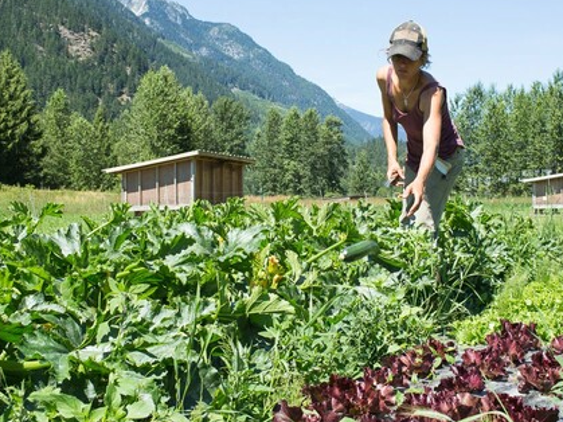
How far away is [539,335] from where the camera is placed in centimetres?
396

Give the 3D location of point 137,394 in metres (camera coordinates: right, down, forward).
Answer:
(-0.46, 0.59, 2.08)

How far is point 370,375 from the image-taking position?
276 centimetres

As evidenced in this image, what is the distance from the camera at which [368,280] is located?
136 inches

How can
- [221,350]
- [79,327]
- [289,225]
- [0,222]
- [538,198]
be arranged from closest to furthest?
[79,327], [221,350], [0,222], [289,225], [538,198]

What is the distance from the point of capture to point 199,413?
7.17ft

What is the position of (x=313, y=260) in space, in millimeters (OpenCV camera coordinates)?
(175, 266, 3510)

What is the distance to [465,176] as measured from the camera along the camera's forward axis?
5966cm

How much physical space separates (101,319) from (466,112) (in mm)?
66579

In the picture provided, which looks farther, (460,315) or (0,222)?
(460,315)

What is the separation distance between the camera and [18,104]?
184ft

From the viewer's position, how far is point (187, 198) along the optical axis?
769 inches

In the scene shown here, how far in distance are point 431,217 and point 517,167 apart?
2295 inches

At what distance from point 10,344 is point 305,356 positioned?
3.89 ft

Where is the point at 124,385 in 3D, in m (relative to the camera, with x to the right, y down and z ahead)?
(-0.48, 0.53, 1.97)

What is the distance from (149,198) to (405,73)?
16.9m

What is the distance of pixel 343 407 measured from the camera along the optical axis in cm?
248

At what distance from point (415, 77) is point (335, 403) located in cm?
280

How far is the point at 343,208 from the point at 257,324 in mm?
3059

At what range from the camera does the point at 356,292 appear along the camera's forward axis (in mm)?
3566

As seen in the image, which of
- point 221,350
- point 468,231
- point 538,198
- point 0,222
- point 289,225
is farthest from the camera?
point 538,198

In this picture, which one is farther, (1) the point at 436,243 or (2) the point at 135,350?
(1) the point at 436,243

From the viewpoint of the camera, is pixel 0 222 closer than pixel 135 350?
No
